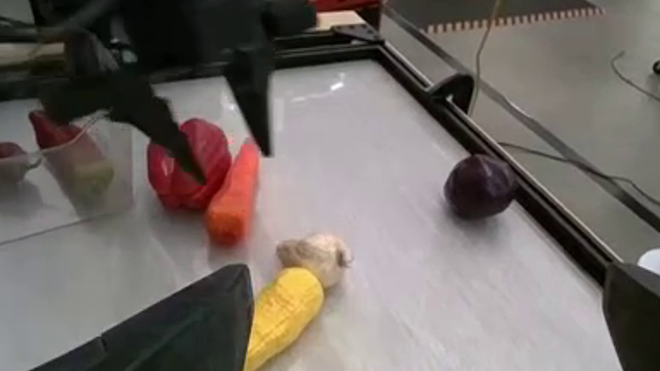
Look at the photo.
Determine whether the point at (213, 146) is positioned at a distance of less than 1 meter from the camera.
Answer:
Yes
What is the distance between the camera and the point at (566, 145)? I need it in m.
Answer:
About 2.43 meters
What is the direct line distance between the point at (213, 146) and the point at (507, 129)? I need it in m.
Answer:
About 2.21 meters
What's the depth of the point at (315, 303) in this frame? I need it in m.
Answer:
About 0.41 meters
Depth of the point at (645, 19) from the viewer? I need it in m.
Answer:
About 3.84 meters
what depth is the point at (298, 342) at
I need it in m.
Answer:
About 0.42 meters
